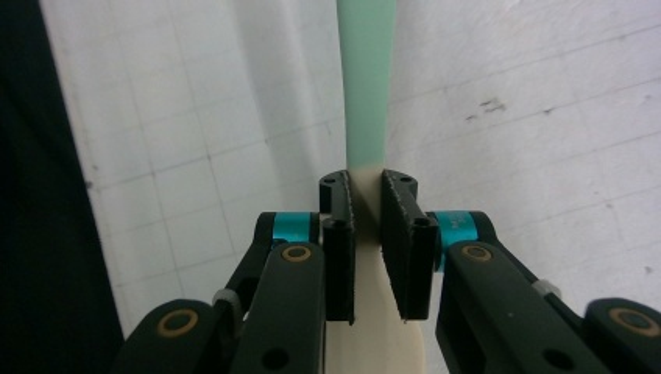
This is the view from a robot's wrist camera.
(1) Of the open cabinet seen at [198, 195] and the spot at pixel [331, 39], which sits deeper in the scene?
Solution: No open cabinet in view.
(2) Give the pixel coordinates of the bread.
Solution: Bread not visible.
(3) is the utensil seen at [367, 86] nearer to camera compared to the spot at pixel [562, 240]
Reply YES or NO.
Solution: YES.
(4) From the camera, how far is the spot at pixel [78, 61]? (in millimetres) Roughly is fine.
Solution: 140 millimeters.
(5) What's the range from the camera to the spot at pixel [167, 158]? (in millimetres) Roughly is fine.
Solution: 136 millimeters.
